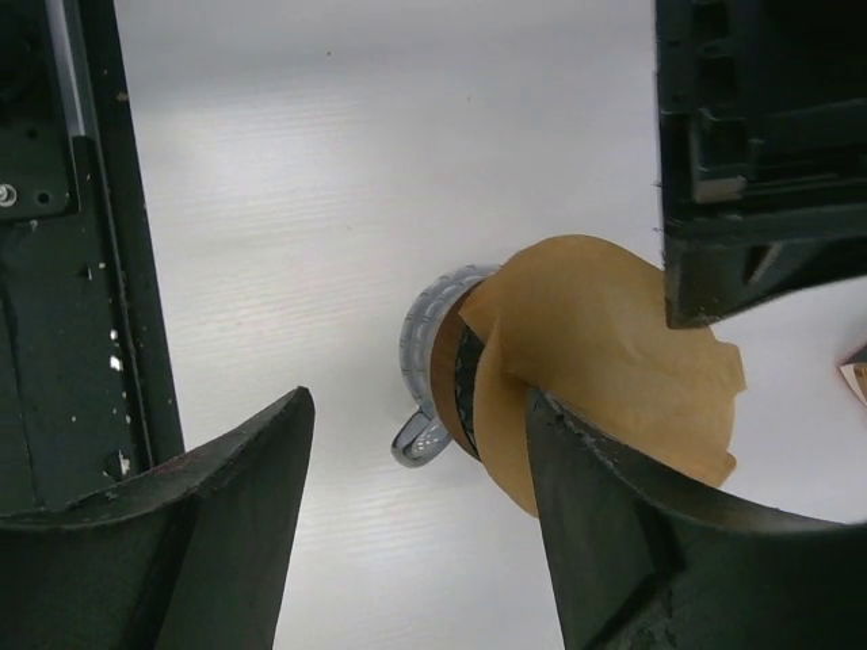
gripper pushed 8 centimetres where it points... still short of the light tan-brown paper coffee filter at x=571, y=314?
No
teleop check: sideways distance from claw to the light tan-brown paper coffee filter at x=571, y=314? Use cm.
Right: 5 centimetres
